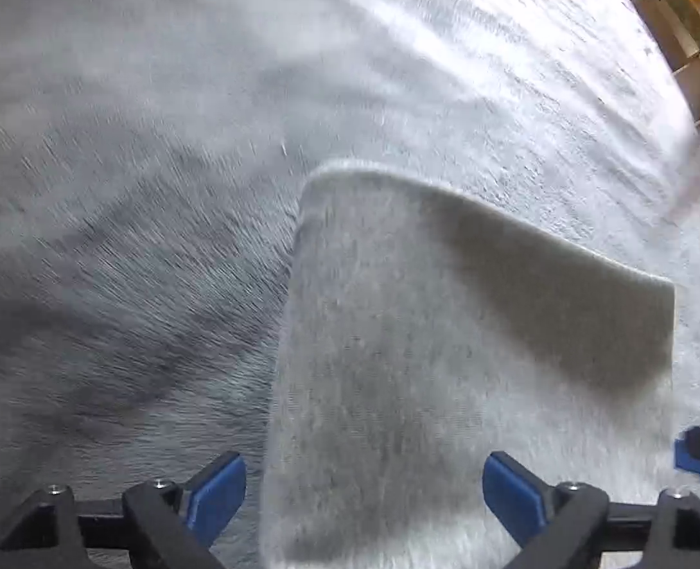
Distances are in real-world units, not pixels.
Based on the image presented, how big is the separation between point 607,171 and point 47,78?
1.556 feet

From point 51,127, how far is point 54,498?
0.603 feet

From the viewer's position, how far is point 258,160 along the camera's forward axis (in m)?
0.23

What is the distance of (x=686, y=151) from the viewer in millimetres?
645

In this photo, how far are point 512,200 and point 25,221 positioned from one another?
0.30m

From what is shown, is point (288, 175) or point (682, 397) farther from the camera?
point (682, 397)

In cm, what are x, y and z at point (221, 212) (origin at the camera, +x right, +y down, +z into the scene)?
(-6.0, -3.4, 21.5)

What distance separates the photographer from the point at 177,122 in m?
0.22

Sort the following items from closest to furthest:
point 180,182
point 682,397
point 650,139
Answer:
point 180,182
point 682,397
point 650,139

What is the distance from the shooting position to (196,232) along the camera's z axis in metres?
0.21

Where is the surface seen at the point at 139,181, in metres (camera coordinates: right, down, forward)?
(-0.097, -0.050, 0.202)

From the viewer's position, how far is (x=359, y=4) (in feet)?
1.10

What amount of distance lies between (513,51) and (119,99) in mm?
378

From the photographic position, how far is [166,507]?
8.4cm

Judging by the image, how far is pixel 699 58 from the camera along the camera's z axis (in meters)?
1.28

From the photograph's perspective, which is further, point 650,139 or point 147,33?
point 650,139

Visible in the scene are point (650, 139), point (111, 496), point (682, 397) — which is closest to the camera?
point (111, 496)

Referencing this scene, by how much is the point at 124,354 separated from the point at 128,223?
0.193 ft

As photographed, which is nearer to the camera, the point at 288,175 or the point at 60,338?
the point at 60,338

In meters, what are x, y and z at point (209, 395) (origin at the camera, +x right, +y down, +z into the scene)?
(-0.057, 0.043, 0.183)

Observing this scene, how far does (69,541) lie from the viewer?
6.5 cm

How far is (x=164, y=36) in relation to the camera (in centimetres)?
23.9

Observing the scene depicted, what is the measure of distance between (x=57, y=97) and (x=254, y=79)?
112 millimetres
